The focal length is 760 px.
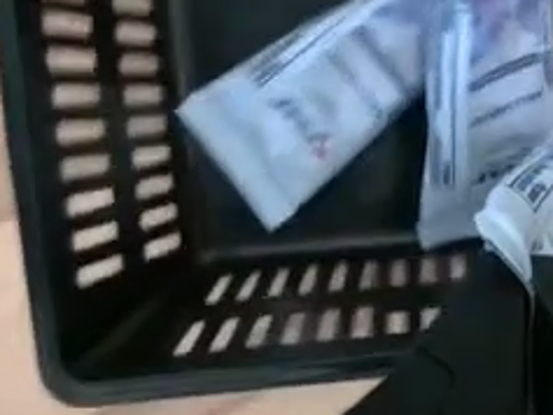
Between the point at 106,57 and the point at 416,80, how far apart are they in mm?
67

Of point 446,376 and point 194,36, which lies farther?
point 194,36

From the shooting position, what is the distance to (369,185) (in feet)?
0.614

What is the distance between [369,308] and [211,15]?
8.2cm

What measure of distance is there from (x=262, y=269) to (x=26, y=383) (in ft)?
0.226

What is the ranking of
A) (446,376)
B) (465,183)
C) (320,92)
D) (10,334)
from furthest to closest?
(10,334)
(320,92)
(465,183)
(446,376)

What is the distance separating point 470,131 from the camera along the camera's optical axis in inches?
5.82

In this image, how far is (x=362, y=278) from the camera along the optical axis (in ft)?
0.572

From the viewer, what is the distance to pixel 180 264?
0.191m

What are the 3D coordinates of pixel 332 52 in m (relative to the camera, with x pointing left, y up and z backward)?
(-0.013, 0.035, -0.171)

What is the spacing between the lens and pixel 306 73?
173 millimetres

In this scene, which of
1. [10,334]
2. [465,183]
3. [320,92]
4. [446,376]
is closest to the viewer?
[446,376]

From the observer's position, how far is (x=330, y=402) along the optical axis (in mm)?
199

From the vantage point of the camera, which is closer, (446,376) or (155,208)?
(446,376)

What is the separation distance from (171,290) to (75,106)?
0.050 m

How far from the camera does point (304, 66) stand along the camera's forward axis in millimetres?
173

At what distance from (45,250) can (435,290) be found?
0.249 ft

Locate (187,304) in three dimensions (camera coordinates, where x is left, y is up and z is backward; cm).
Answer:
(1.9, -2.1, -17.9)

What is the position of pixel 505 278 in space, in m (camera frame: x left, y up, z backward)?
(-0.029, -0.009, -0.093)

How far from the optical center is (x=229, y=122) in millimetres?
182

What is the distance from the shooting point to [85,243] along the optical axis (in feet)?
0.571

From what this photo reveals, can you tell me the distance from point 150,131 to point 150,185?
12 mm
